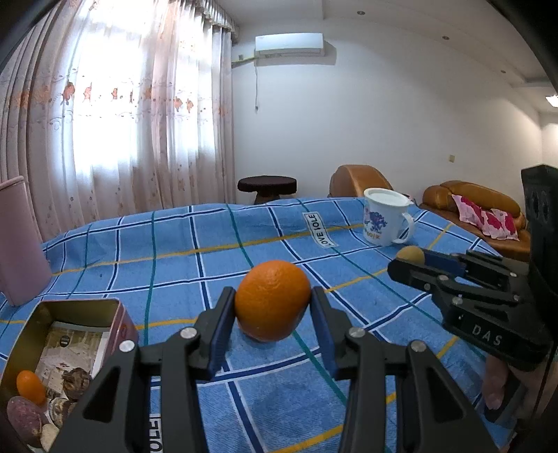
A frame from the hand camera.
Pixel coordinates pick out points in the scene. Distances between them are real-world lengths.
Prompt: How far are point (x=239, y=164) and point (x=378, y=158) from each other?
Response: 167.6cm

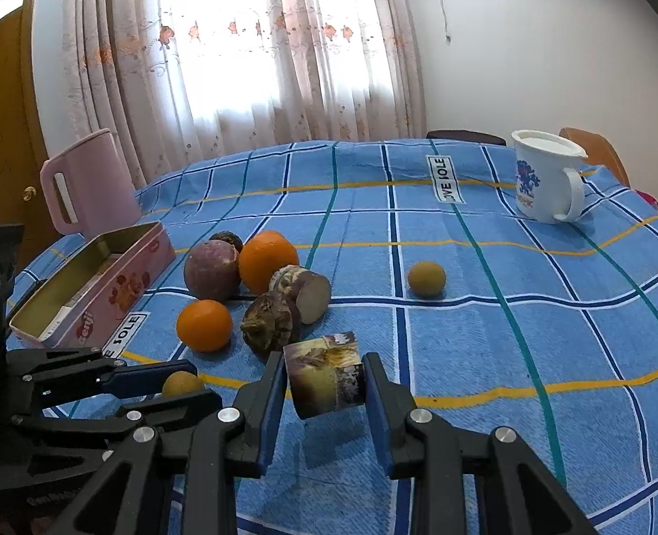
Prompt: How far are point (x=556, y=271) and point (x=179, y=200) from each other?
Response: 57.5cm

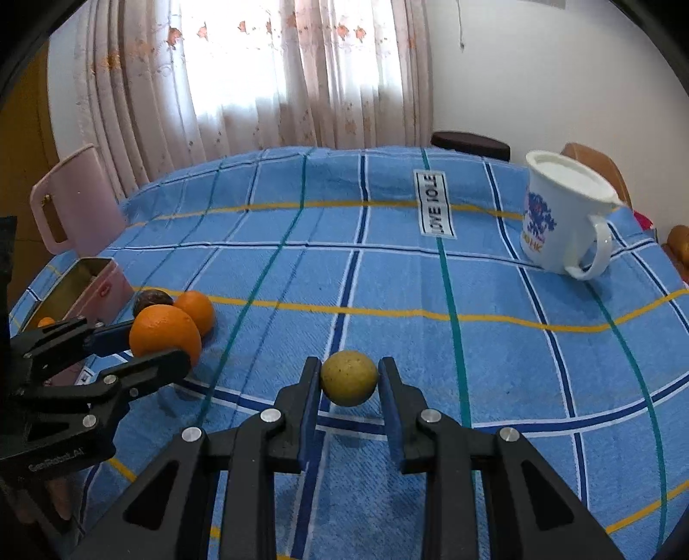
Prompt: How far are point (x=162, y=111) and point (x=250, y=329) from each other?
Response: 112.5cm

